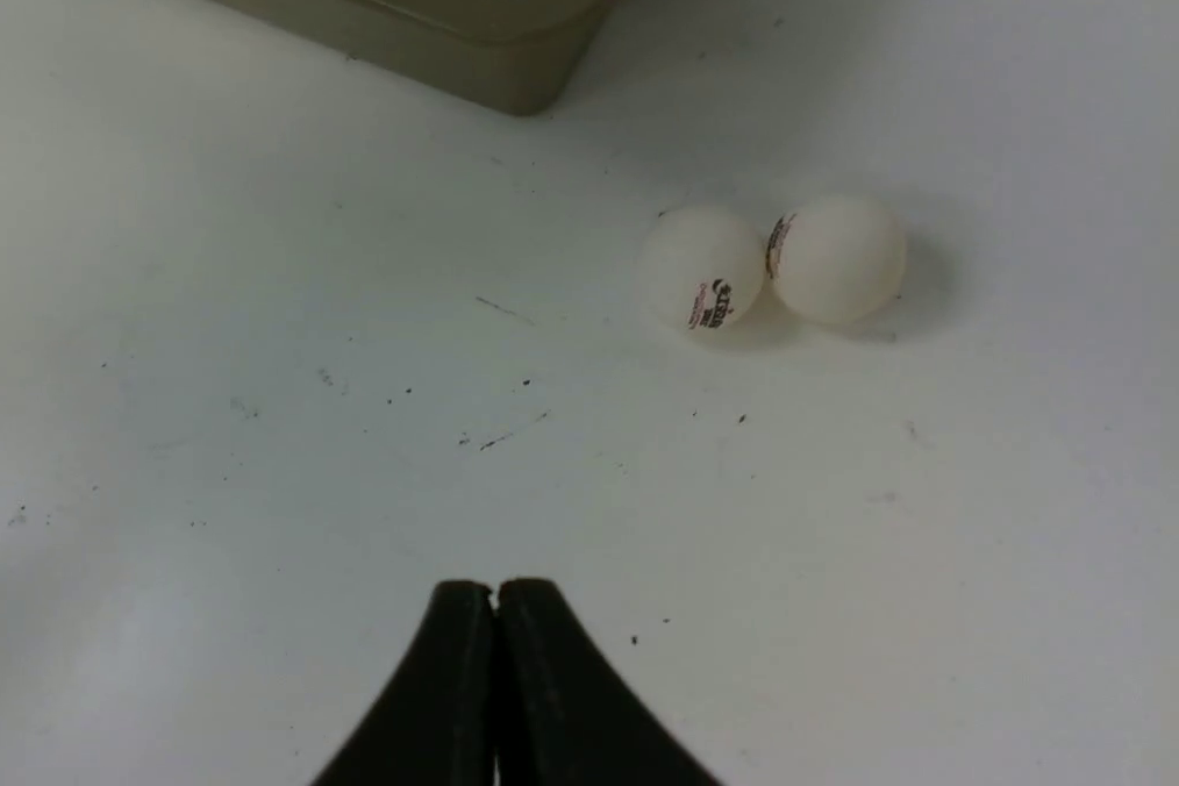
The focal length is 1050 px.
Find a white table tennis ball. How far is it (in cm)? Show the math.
Location: (835, 249)
Edge pixels: (810, 202), (866, 314)
Span in pixels = √((866 − 810)² + (314 − 202)²) = 125 px
Real span ≈ 3.8 cm
Depth = focal length × real span / span in pixels = 1050 × 3.8 / 125 = 31.9 cm
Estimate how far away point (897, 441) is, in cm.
32.7
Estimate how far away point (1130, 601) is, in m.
0.303
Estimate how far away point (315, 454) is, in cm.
35.2
